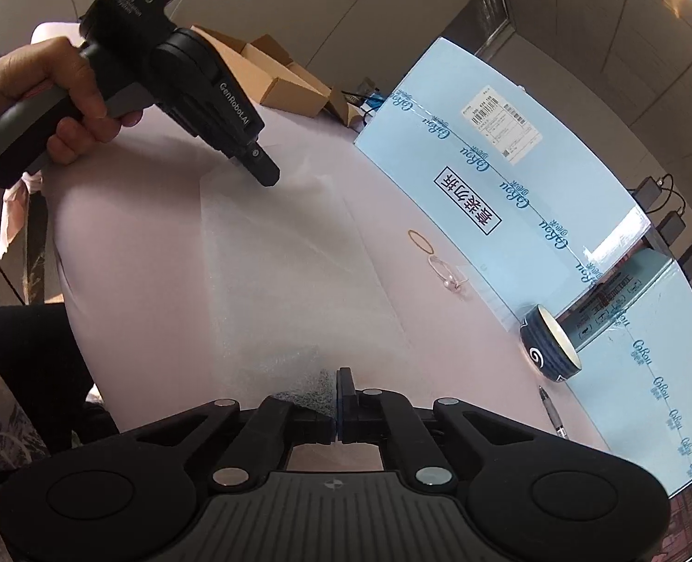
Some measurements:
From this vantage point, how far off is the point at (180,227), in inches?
Roughly 7.4 inches

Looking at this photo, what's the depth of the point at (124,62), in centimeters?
Roughly 14.0 centimeters

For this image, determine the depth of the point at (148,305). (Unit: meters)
Roughly 0.141 meters

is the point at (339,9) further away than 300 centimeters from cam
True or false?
False

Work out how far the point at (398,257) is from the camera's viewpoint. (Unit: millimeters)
Roughly 357 millimeters

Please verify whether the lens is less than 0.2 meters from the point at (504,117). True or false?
False

